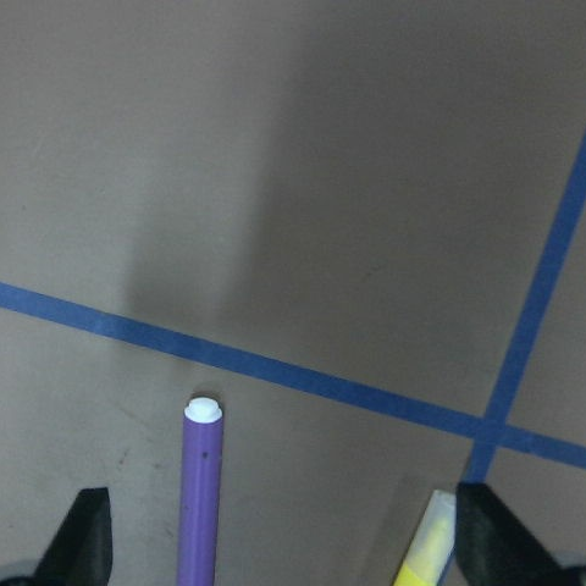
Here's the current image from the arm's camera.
I can touch the purple pen seen at 199,499 with my fingertips by moving 2.8 cm to the left, 3.4 cm down and 6.8 cm forward.
